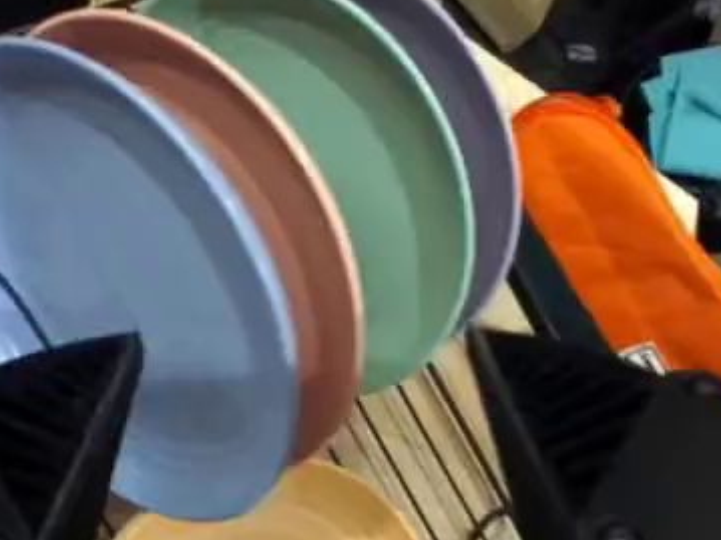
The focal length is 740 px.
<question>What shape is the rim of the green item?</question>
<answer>Round</answer>
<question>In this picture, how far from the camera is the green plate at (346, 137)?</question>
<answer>around 0.271 m</answer>
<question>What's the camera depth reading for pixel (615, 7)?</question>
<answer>around 2.137 m</answer>
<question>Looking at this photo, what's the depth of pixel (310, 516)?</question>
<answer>around 0.333 m</answer>
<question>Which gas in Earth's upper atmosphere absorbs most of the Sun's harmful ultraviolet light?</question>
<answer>Ozone absorbs most of the Sun's harmful ultraviolet light.</answer>
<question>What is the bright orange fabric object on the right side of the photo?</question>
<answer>It looks like an oven mitt.</answer>
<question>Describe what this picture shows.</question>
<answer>A row of differently coloured plates stands above a slatted wooden surface, with an orange mitt and a folded turquoise cloth to the right and dark gripper fingers at the lower edges.</answer>
